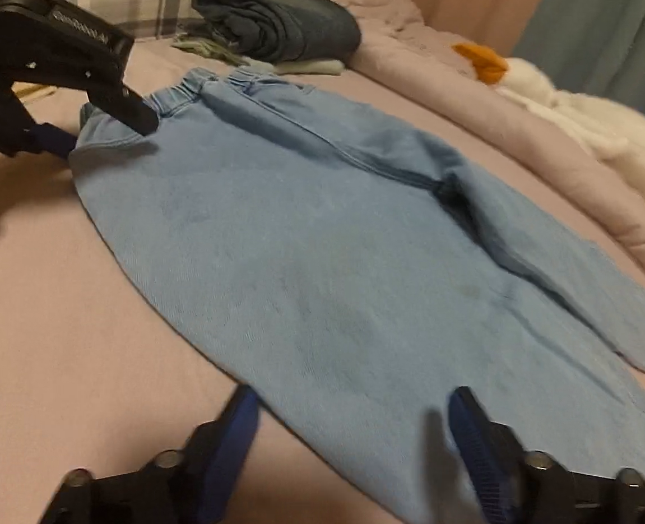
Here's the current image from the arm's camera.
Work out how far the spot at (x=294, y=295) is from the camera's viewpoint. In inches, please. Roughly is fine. approximately 6 in
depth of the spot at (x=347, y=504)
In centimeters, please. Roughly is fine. approximately 9 cm
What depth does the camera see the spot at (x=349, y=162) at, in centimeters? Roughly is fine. approximately 24 cm
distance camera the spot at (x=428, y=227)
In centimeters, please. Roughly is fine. approximately 21 cm
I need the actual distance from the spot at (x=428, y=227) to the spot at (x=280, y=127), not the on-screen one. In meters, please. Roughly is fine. approximately 0.13 m
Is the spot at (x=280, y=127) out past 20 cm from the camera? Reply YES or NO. YES
